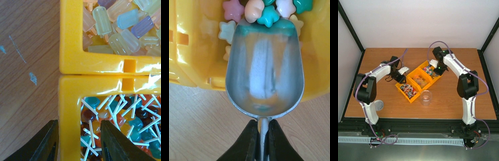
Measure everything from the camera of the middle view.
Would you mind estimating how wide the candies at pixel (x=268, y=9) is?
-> 14 mm
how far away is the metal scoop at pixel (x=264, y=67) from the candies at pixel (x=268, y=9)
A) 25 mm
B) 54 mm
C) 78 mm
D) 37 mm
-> B
